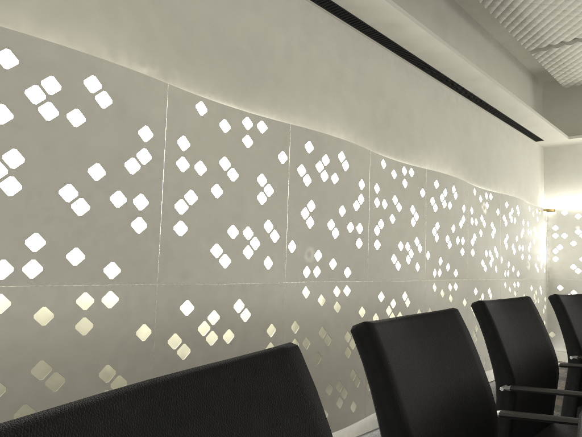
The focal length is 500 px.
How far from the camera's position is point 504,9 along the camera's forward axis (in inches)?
127

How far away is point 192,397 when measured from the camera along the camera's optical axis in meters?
0.42

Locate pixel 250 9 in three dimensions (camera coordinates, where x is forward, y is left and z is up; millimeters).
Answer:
(2019, 163, 835)

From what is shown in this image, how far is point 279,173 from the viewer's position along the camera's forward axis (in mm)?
2033

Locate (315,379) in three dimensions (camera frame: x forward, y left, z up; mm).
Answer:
(2145, -103, -683)

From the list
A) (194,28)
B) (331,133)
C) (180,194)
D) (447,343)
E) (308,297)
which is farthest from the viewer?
(331,133)

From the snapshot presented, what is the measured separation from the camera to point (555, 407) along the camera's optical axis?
3108mm

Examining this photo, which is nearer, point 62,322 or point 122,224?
point 62,322

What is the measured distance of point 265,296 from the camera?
1929mm

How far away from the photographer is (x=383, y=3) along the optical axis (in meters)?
2.28

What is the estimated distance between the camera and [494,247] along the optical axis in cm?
389

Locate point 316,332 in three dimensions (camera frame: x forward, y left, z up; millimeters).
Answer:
(2178, -109, -493)

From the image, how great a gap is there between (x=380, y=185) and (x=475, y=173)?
4.53 feet

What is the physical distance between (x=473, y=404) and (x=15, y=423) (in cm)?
90

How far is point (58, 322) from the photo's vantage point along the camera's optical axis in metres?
1.38

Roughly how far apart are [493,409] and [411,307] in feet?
5.75

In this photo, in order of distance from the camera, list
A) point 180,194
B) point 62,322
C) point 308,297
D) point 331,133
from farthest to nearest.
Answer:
point 331,133 → point 308,297 → point 180,194 → point 62,322

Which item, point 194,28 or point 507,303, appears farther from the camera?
point 194,28

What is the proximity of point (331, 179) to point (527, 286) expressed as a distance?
9.09ft

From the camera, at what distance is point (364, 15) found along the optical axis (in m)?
2.40

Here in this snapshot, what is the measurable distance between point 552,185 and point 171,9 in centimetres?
428

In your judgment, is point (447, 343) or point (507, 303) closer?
point (447, 343)

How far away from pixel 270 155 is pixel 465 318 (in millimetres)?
2004
